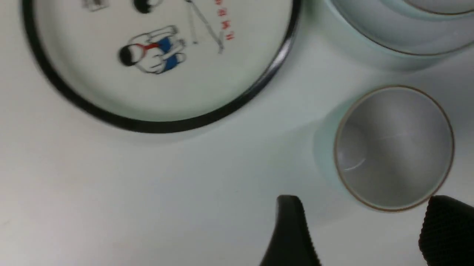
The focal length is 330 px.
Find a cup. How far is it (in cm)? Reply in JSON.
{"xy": [384, 136], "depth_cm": 24.7}
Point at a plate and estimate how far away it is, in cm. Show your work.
Pixel: (158, 63)
Opposite edges: (39, 66), (280, 66)
Span in the image = 280 - 39 = 241 px
Real span ≈ 16.3 cm
Depth = focal length · real span / span in the image = 330 · 16.3 / 241 = 22.3 cm
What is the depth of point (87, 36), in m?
0.240
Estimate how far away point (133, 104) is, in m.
0.241
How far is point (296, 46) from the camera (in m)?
0.267
